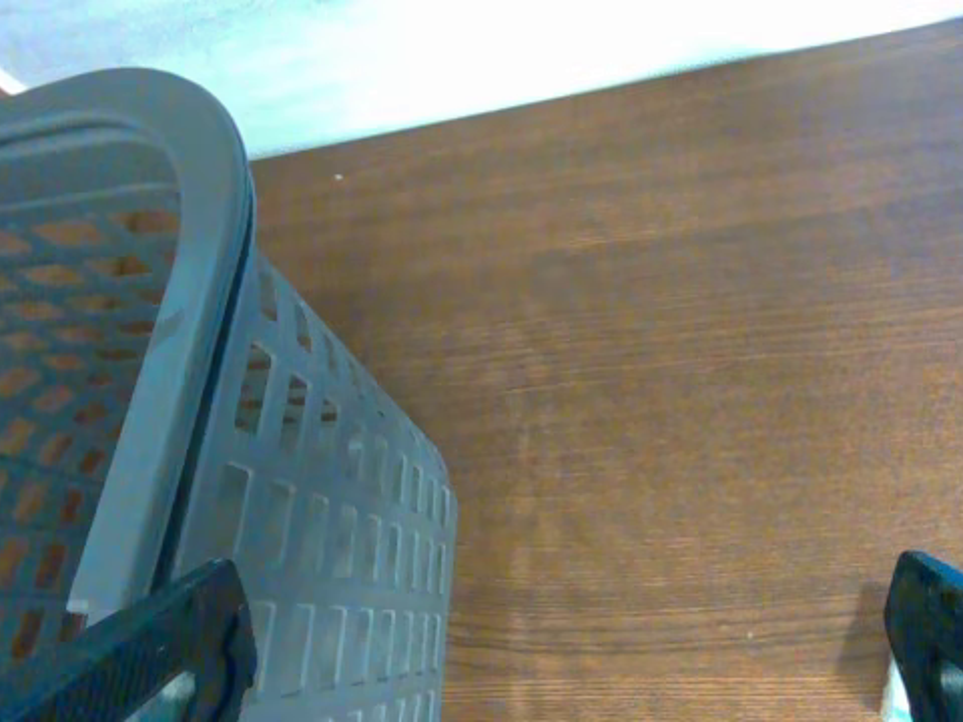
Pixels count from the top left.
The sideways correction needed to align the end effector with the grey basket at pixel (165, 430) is 9 centimetres to the left.
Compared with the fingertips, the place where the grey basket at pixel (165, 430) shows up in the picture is higher.
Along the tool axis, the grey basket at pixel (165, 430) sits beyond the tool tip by 5 centimetres.
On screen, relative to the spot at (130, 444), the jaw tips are lower.
